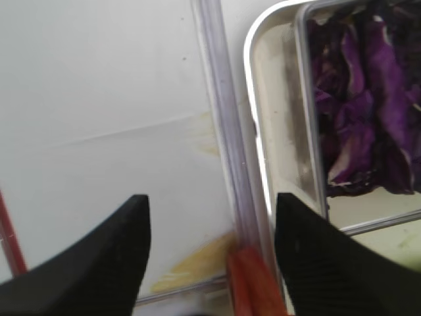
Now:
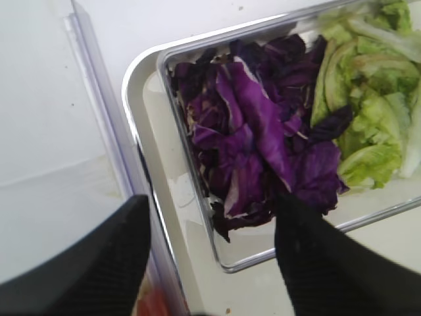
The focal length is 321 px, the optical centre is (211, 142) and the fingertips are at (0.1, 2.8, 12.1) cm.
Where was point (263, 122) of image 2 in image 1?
[389, 88]
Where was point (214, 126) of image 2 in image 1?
[329, 91]
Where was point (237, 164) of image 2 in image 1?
[354, 131]
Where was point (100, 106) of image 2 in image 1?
[211, 61]
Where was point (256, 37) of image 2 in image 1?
out of view
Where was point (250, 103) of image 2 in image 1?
[378, 68]
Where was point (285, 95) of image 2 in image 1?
[410, 63]
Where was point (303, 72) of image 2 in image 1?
out of view
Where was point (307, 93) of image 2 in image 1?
out of view
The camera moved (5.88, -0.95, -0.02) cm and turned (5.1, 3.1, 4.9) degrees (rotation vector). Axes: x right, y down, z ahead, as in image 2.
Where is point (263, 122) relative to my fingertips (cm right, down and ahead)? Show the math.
Same point in image 1: (389, 88)
Lens distortion: small
Corrected for the turn = (389, 88) rotated by (-5.1, -3.1, -4.9) degrees = (361, 104)
Shift in x = 361 − 263 = 98 px
Pixels from centre = 361 − 211 = 150 px
Depth = (focal length × move right − pixels from centre × move ahead) / shift = (321 × 5.88 − 150 × (-0.02)) / 98 = (1887.48 − (-3)) / 98 = 1890.48 / 98 = 19.3 cm
Right of the camera = (x − centre x) × depth / focal length = (263 − 211) × 19.3 / 321 = 3.1 cm
Down from the camera = (y − centre y) × depth / focal length = (122 − 142) × 19.3 / 321 = -1.2 cm
From the fingertips = (right, down, depth) − fingertips = (3.1, -1.2, 19.3) − (0.1, 2.8, 12.1) = (3.0, -4.0, 7.2) cm
Between the fingers? no
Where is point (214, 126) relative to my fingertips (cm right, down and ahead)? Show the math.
Same point in image 1: (329, 91)
Lens distortion: small
Corrected for the turn = (329, 91) rotated by (-5.1, -3.1, -4.9) degrees = (305, 112)
Shift in x = 305 − 214 = 91 px
Pixels from centre = 305 − 211 = 94 px
Depth = (focal length × move right − pixels from centre × move ahead) / shift = (321 × 5.88 − 94 × (-0.02)) / 91 = (1887.48 − (-1.88)) / 91 = 1889.36 / 91 = 20.8 cm
Right of the camera = (x − centre x) × depth / focal length = (214 − 211) × 20.8 / 321 = 0.2 cm
Down from the camera = (y − centre y) × depth / focal length = (126 − 142) × 20.8 / 321 = -1.0 cm
From the fingertips = (right, down, depth) − fingertips = (0.2, -1.0, 20.8) − (0.1, 2.8, 12.1) = (0.1, -3.8, 8.7) cm
Between the fingers? no
